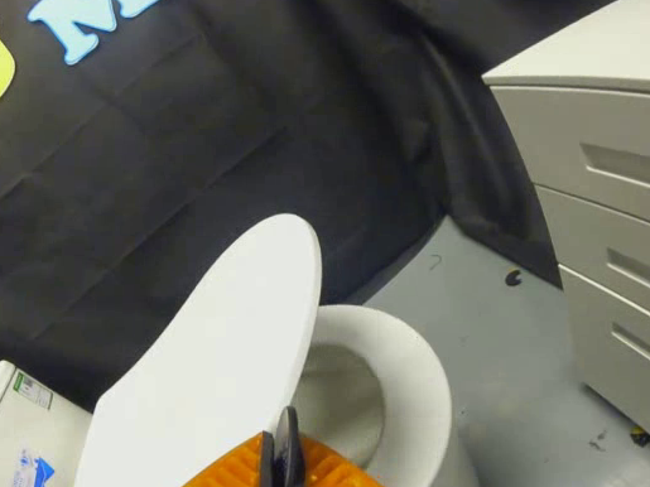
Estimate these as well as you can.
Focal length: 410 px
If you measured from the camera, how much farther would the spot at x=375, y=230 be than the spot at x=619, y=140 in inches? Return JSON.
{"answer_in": 38.1}
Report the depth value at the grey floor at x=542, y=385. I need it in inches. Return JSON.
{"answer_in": 22.8}
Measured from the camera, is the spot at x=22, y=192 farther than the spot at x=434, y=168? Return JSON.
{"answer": false}
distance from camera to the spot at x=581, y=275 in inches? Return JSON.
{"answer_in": 14.7}
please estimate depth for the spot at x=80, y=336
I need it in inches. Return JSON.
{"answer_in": 38.5}
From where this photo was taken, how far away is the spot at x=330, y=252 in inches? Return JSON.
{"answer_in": 45.4}
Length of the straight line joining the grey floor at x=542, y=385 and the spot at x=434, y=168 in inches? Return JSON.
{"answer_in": 30.7}
